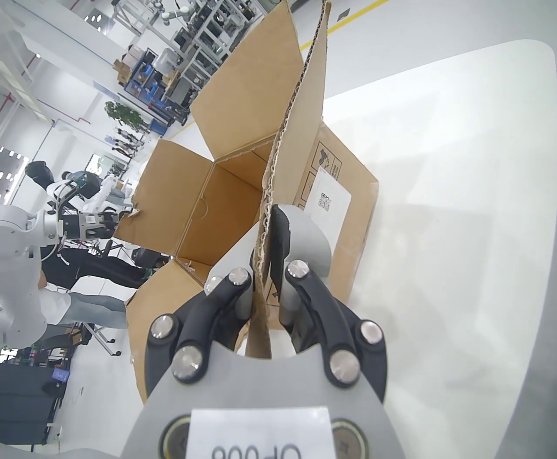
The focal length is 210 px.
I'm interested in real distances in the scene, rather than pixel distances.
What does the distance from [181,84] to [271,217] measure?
19.538 feet

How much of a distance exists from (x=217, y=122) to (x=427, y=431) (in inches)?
20.49

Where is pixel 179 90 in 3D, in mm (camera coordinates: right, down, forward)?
(-2119, -3050, 4754)

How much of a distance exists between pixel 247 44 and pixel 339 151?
18.6 centimetres

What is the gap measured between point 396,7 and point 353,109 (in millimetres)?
2156

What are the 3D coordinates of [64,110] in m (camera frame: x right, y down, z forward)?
(-5.186, -2.804, 4.904)

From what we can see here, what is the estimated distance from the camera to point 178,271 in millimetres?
363

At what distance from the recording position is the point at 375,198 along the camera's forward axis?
30.2 cm

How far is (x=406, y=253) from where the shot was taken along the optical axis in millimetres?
275

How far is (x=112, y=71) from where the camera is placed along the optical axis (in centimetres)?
454.5

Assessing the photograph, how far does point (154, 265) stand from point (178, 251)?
2.307 meters

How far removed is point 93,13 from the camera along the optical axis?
4074 mm

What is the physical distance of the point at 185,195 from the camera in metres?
0.431

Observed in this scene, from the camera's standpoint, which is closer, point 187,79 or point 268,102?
point 268,102

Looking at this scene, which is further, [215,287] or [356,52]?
[356,52]

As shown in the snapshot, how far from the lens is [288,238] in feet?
0.324

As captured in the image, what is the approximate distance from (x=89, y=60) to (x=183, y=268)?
6521mm

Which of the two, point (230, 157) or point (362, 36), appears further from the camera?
point (362, 36)

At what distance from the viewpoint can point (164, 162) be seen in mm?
417

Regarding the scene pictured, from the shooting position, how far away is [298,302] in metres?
0.083

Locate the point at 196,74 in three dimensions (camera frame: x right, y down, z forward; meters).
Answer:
(-1.649, -3.299, 4.560)

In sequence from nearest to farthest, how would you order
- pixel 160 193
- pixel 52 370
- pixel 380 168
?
pixel 380 168
pixel 160 193
pixel 52 370

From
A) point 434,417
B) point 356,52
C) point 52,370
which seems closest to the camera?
point 434,417
